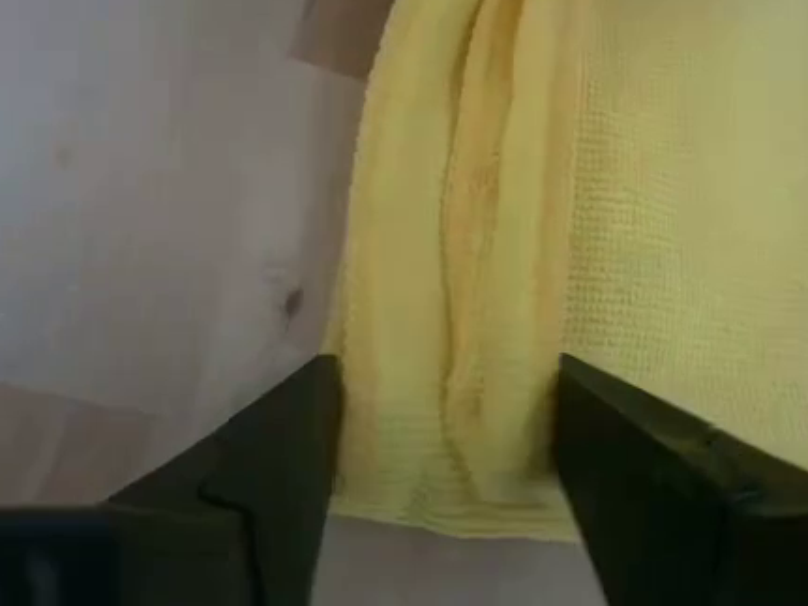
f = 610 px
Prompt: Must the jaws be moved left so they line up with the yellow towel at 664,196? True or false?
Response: false

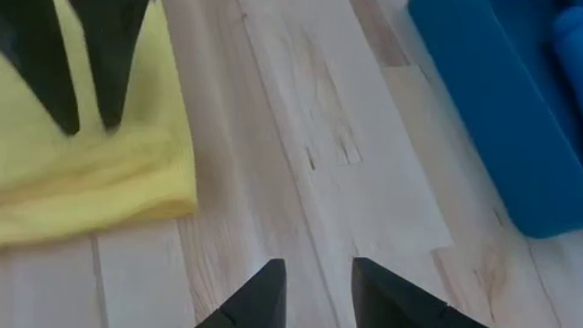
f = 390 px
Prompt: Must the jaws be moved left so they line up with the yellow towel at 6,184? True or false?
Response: true

